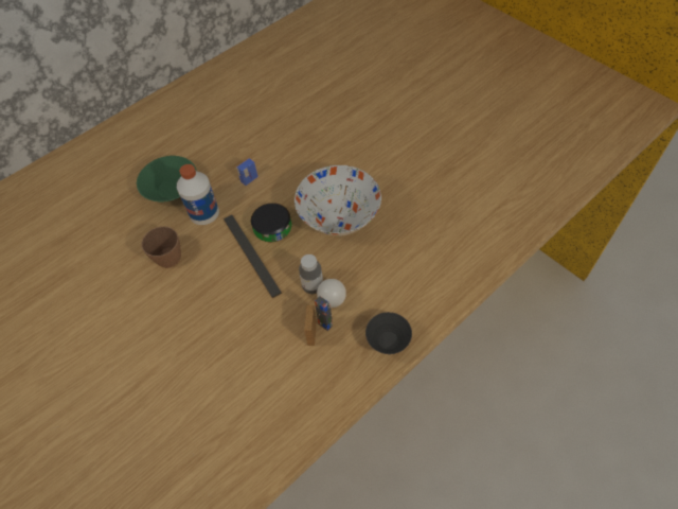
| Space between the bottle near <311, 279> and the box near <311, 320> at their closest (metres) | 0.062 |
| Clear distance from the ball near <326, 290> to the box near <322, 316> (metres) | 0.017 |
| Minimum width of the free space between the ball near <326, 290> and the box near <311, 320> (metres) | 0.029 |
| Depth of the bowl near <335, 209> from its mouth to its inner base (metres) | 0.078 |
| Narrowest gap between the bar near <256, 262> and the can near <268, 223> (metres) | 0.018 |
